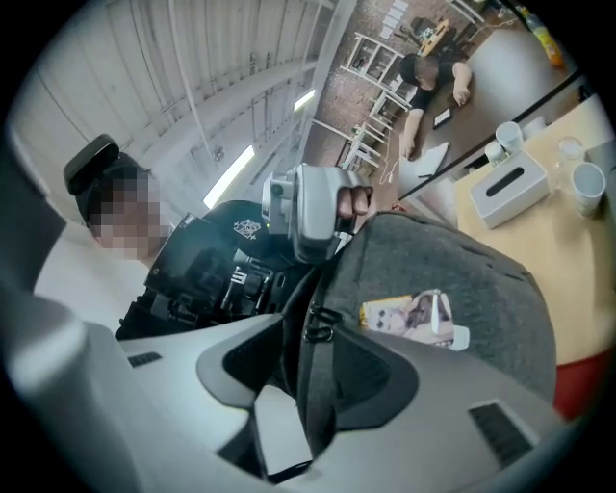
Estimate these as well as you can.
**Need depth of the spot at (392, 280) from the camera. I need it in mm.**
109 millimetres

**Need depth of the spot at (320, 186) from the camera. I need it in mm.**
109 millimetres

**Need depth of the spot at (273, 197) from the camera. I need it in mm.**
192 millimetres

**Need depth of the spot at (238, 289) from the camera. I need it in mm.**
188 millimetres

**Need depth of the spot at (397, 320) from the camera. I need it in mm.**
88 millimetres

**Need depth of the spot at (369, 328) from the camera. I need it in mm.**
97 millimetres

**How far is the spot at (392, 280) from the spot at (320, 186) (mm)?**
97 millimetres

